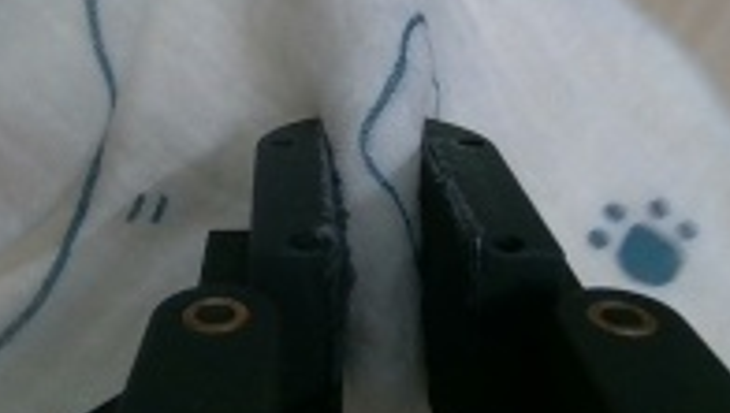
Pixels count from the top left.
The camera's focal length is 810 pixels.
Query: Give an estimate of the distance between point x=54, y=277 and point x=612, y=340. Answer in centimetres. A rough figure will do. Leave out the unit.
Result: 6
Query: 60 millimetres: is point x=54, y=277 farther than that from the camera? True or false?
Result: True
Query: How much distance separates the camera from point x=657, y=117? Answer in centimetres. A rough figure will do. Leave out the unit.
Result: 14
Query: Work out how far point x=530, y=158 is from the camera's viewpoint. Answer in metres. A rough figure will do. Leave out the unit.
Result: 0.13
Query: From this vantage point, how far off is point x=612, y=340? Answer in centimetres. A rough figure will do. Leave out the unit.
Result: 7
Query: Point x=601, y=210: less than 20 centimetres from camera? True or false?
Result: True
